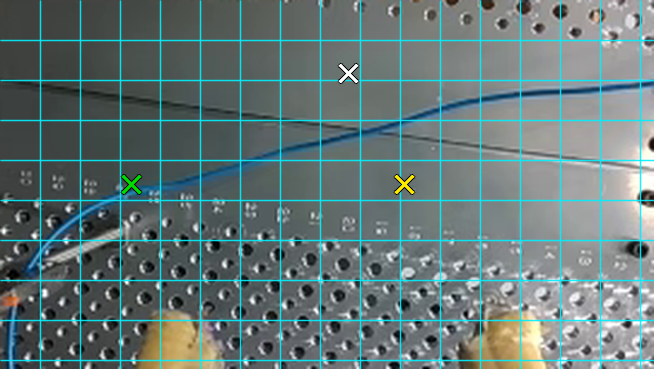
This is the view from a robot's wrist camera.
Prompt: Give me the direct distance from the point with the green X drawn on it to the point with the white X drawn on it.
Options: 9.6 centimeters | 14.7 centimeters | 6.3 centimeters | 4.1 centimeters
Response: 14.7 centimeters

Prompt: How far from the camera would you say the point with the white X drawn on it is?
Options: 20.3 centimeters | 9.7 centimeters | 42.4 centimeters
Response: 42.4 centimeters

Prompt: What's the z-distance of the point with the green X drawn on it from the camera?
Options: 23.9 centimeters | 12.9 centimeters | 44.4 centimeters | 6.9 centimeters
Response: 44.4 centimeters

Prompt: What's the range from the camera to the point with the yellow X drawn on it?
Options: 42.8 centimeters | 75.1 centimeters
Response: 42.8 centimeters

